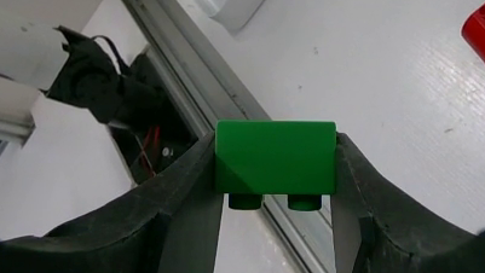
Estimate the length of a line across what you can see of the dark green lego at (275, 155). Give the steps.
Actual span: about 1.9 cm
Opposite edges: (275, 194), (276, 121)
Span in the image = sqrt((276 - 275)^2 + (194 - 121)^2) = 73 px
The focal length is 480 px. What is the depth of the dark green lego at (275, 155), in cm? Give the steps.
Depth = focal length * actual span / span in the image = 480 * 1.9 / 73 = 12.5 cm
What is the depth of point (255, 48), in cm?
53.6
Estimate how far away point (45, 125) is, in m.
0.799
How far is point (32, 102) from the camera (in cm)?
83.3
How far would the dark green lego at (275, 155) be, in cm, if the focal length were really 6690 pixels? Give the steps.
Depth = focal length * actual span / span in the image = 6690 * 1.9 / 73 = 174.1 cm
